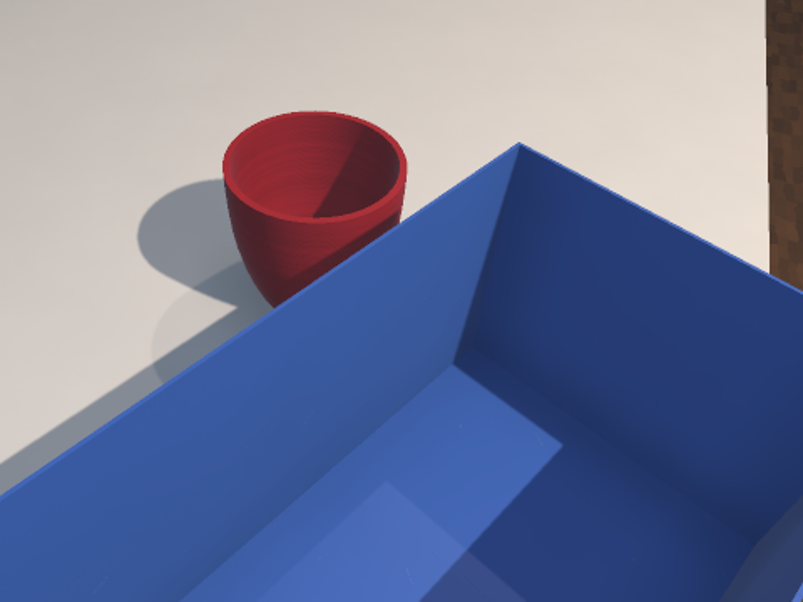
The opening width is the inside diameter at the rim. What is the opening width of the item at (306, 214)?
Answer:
About 0.087 m
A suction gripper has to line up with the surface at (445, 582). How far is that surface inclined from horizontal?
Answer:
About 0 degrees
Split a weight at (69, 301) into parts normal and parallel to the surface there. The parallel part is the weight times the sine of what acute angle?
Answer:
About 0 degrees
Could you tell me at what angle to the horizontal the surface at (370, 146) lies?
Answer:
About 89 degrees
